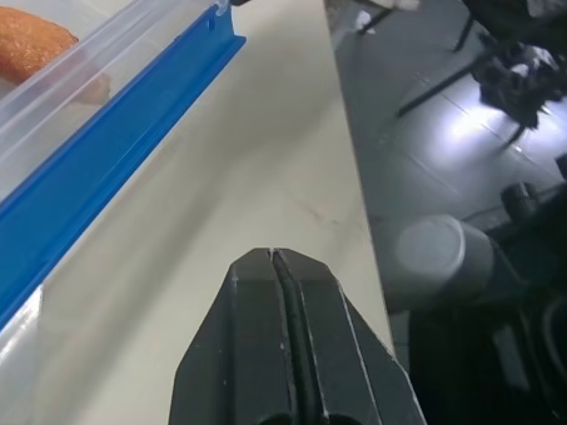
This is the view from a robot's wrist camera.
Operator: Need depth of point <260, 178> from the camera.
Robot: ~11 in
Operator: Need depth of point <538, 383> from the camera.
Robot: ~15 in
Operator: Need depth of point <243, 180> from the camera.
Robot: ~11 in
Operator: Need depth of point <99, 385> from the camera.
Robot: ~7 in
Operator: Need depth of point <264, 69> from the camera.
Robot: ~13 in
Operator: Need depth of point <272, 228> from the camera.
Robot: ~10 in
